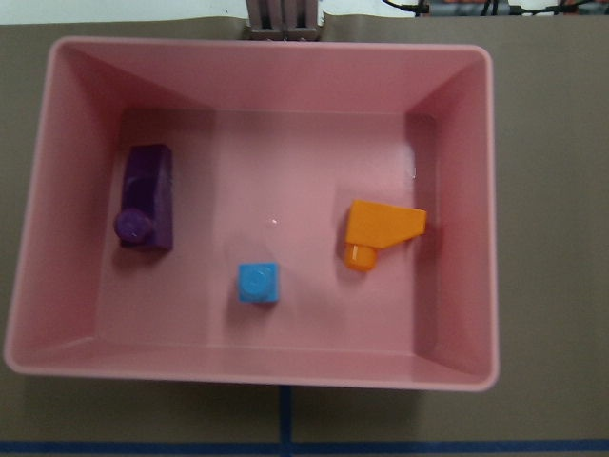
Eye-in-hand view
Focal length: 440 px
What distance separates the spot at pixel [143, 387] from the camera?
About 37.9 centimeters.
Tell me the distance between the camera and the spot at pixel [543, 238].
About 39.0 centimeters.
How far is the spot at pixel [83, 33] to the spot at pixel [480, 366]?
About 46.8 centimeters.
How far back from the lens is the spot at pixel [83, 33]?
About 43.7 centimeters.
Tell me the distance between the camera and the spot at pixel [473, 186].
About 33.6 centimeters.
